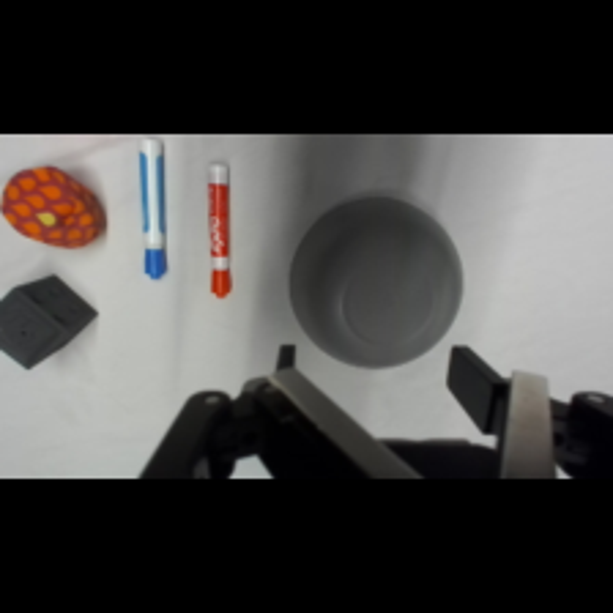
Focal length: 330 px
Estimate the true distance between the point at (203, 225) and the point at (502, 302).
32.4 cm
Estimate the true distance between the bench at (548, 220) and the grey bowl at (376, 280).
20.7 cm
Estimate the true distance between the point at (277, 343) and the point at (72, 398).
23.5 cm
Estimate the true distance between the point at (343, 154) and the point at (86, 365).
34.3 cm
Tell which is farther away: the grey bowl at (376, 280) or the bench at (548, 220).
the bench
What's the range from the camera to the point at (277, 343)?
36.1 cm
